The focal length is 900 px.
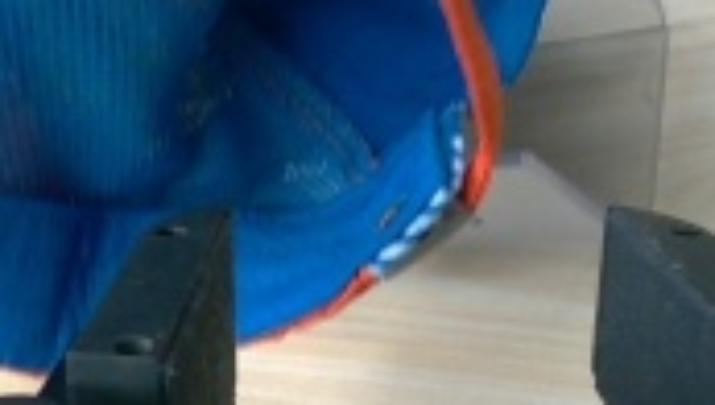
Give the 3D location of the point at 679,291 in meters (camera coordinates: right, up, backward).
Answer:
(0.030, -0.008, -0.084)

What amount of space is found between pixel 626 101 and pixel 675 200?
0.032 meters

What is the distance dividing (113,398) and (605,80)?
0.675 feet

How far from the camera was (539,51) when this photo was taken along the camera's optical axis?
0.871 feet

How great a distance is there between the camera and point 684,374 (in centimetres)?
8.3

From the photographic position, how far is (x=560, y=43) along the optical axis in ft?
0.860

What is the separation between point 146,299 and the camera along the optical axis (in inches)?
3.14

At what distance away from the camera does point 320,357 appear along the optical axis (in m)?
0.283

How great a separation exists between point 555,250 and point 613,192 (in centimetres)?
2.2

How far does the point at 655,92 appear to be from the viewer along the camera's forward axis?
0.787ft

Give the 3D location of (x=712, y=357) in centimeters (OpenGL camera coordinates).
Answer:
(3.0, -1.3, -7.7)

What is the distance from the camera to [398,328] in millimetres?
268

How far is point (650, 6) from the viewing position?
0.801ft
